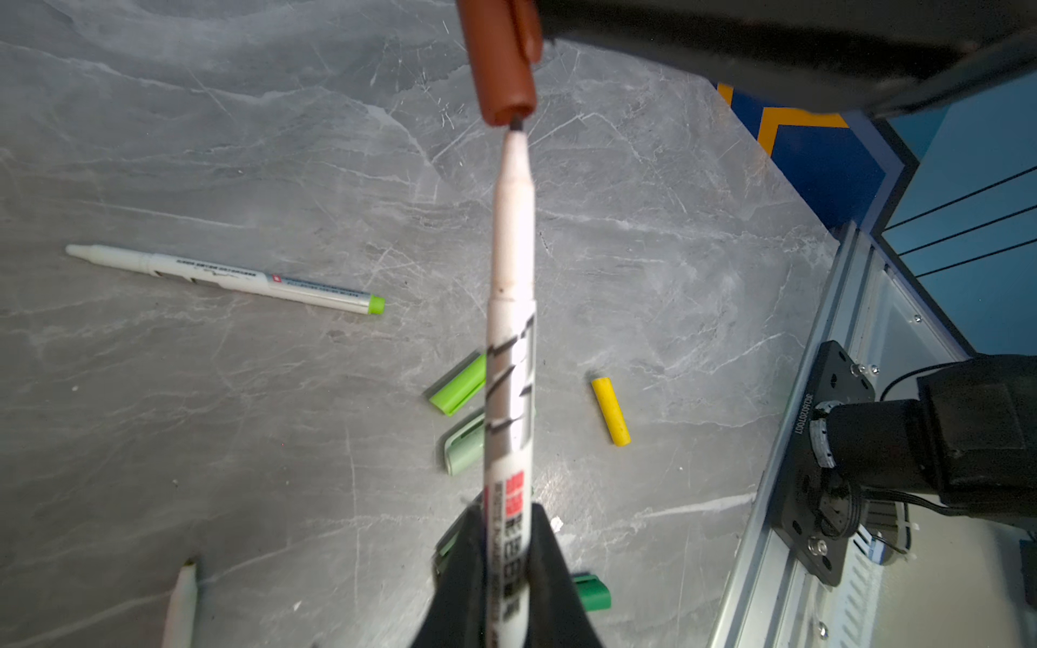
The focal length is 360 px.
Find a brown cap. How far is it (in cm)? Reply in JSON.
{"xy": [498, 23], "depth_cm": 6.2}
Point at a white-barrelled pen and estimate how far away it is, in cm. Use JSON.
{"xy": [513, 306], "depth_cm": 6.8}
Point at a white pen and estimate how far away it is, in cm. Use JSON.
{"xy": [203, 273], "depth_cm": 16.7}
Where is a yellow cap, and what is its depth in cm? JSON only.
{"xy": [603, 385], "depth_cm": 23.7}
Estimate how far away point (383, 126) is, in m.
0.24
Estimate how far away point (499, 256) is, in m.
0.07
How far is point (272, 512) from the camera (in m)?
0.16
